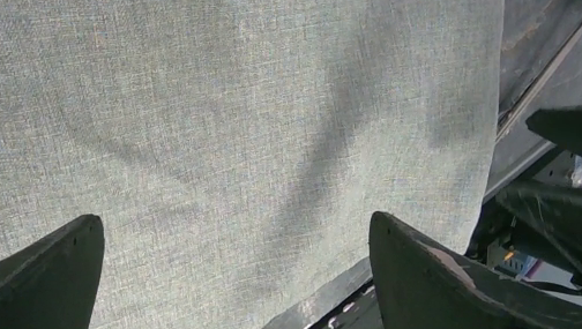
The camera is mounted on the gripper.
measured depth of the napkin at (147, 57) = 20.7 cm.
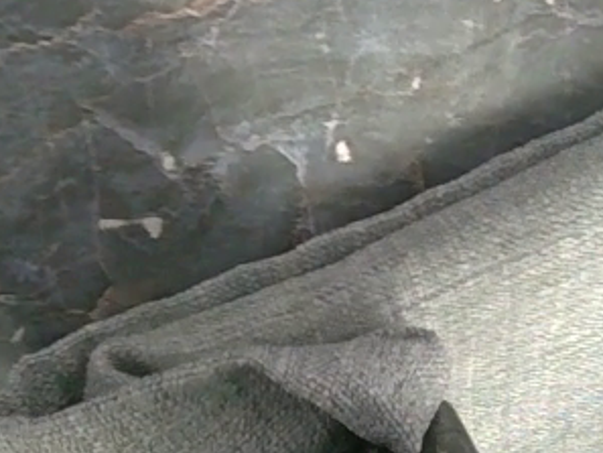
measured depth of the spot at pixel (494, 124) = 14.8 cm.
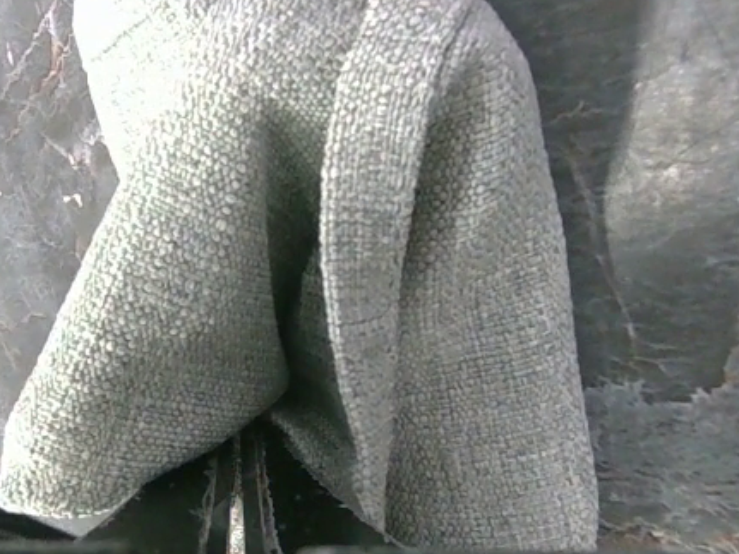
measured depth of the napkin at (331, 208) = 9.2 cm.
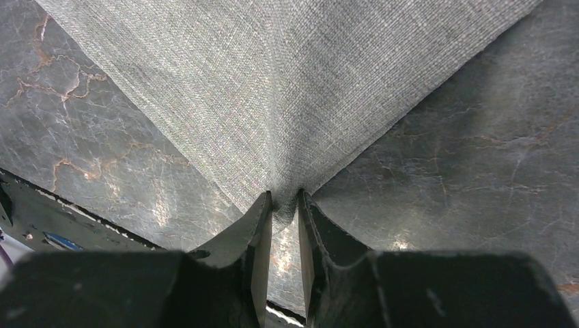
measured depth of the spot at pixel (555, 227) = 11.0 cm.
